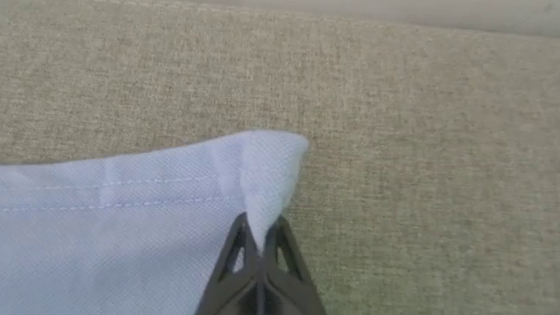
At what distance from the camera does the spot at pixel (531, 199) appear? 16.6 cm
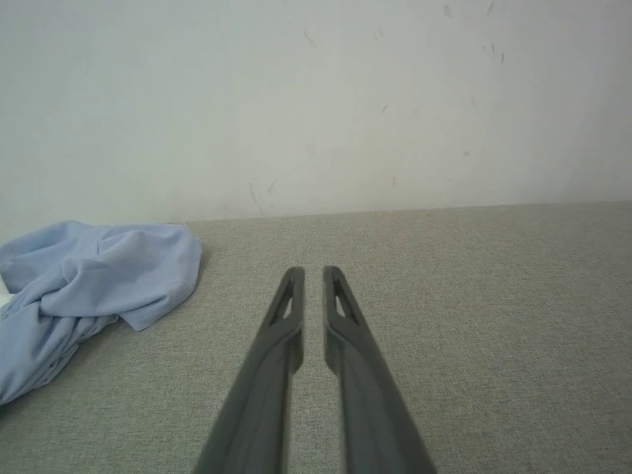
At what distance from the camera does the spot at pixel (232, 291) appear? 33.3 cm
